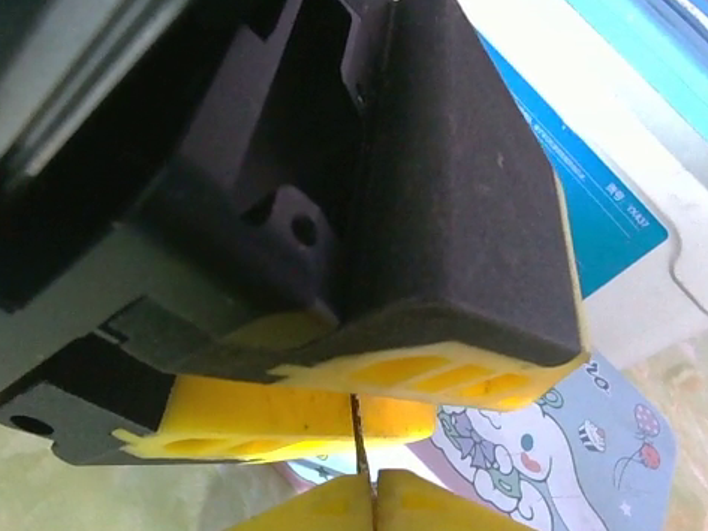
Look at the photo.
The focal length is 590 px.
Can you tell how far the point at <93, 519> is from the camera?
202 millimeters

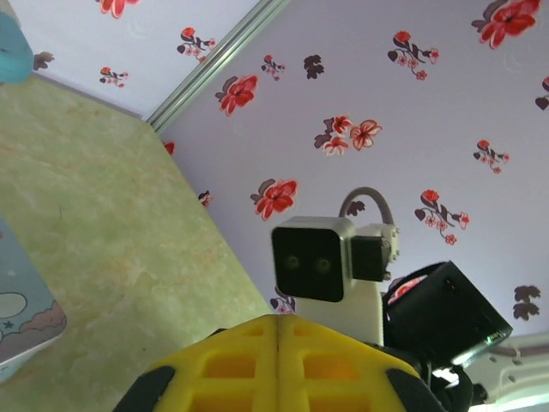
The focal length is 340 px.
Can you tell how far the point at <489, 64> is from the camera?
657 millimeters

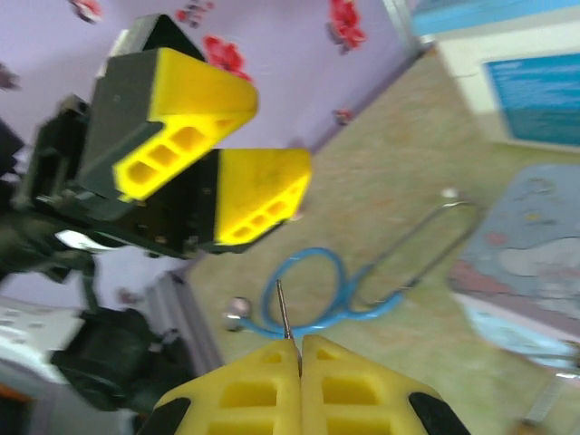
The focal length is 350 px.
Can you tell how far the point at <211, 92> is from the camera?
128 millimeters

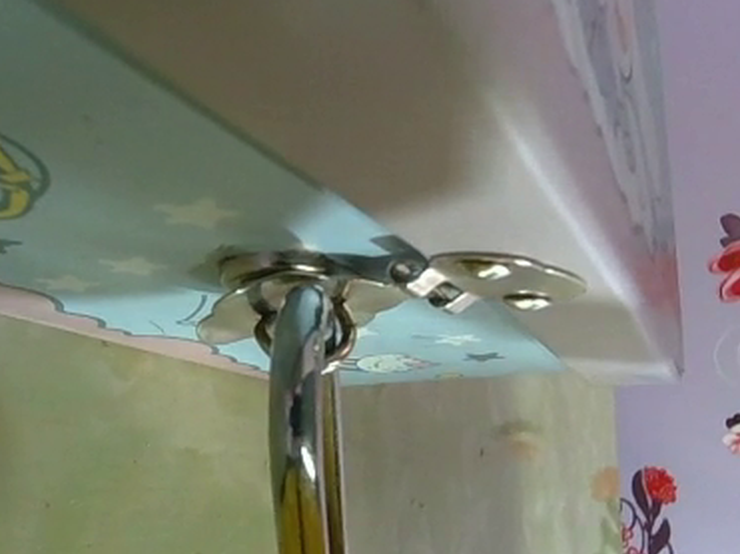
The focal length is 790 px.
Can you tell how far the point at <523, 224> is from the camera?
66 millimeters

